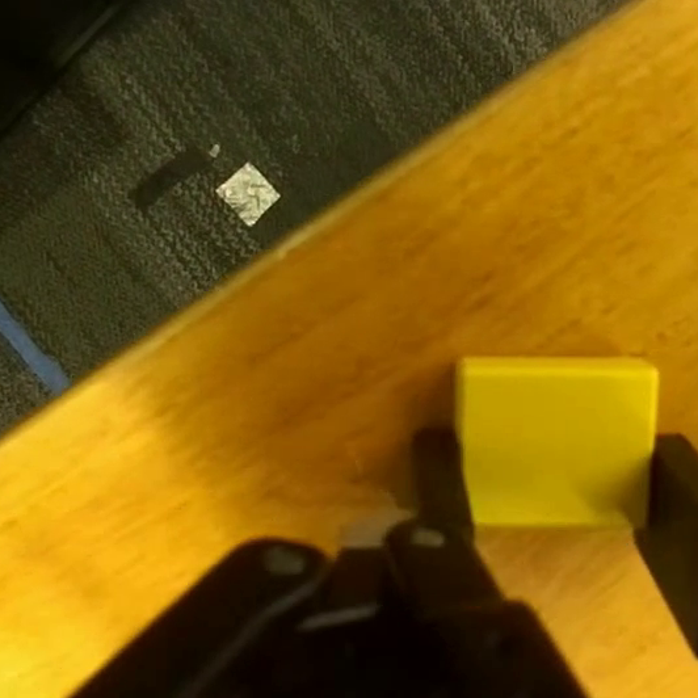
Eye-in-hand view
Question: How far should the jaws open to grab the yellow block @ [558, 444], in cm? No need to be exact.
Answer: about 3 cm

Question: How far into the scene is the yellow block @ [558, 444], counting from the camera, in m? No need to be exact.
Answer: about 0.16 m

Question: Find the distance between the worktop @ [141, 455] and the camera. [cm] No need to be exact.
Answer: about 17 cm

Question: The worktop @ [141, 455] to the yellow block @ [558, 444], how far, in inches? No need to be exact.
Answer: about 3 in

